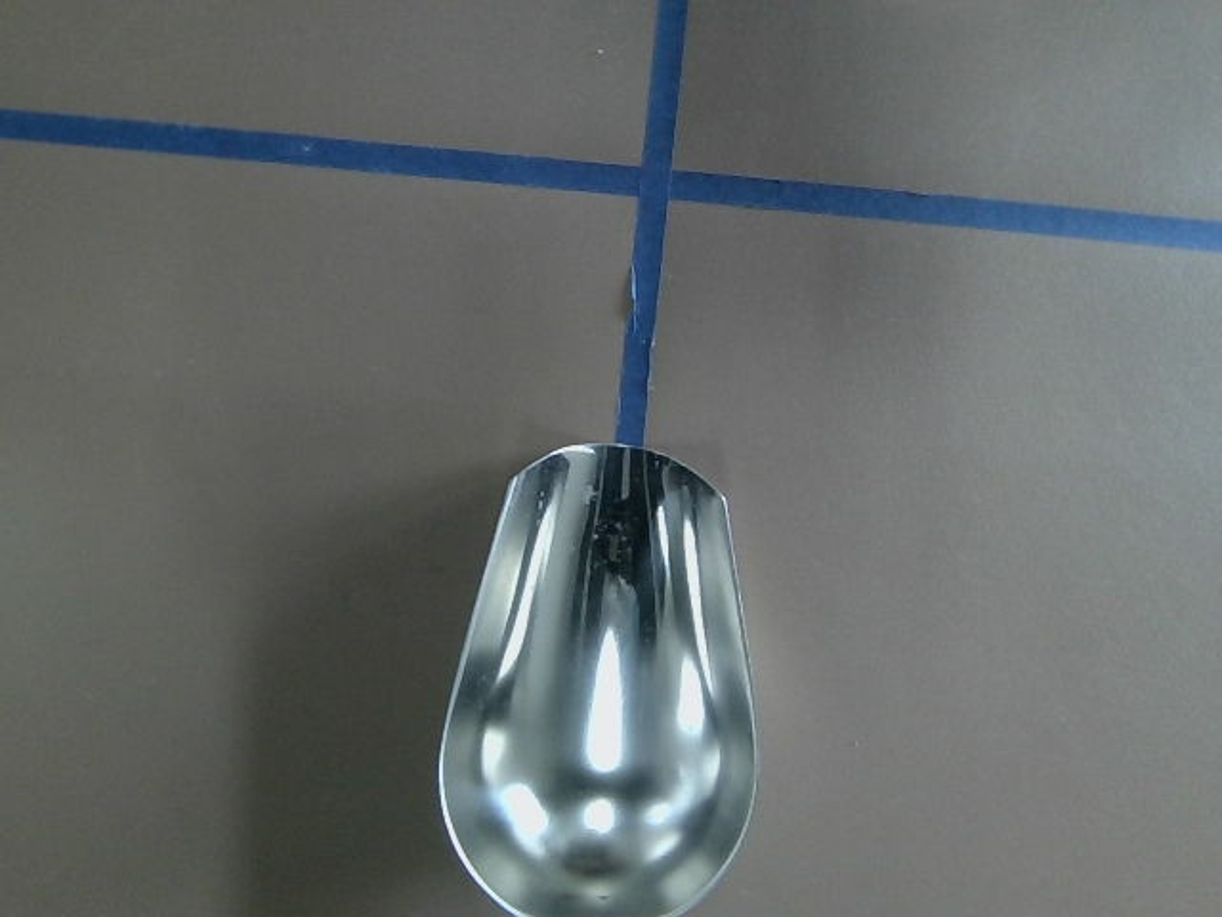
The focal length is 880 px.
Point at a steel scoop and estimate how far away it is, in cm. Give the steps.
Location: (600, 740)
Edges: (457, 681), (749, 681)
Size in pixels = 749 - 457 = 292 px
True size: about 9.4 cm
Depth = focal length * true size / size in pixels = 880 * 9.4 / 292 = 28.3 cm
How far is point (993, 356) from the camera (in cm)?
30.6
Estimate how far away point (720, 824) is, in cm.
27.7
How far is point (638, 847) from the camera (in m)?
0.278
